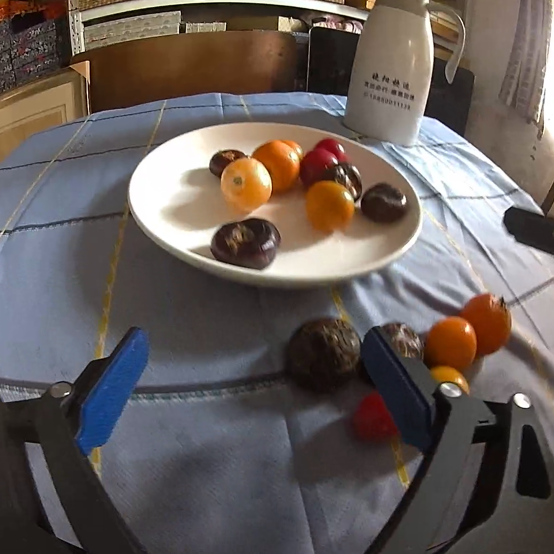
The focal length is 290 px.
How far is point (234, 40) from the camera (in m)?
0.889
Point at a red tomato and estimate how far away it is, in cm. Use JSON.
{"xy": [315, 161], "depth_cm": 24.7}
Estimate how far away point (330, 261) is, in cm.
20.5
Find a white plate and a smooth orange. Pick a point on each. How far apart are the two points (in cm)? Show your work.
White plate: at (177, 203), depth ≈ 24.7 cm
Smooth orange: at (276, 155), depth ≈ 23.9 cm
Offset in the image plane ≈ 9.6 cm
Depth offset = 24.7 − 23.9 = 0.8 cm
Total distance = √(offset in the image plane² + depth offset²) = √(9.6² + 0.8²) = 9.6 cm
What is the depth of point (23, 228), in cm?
22.9
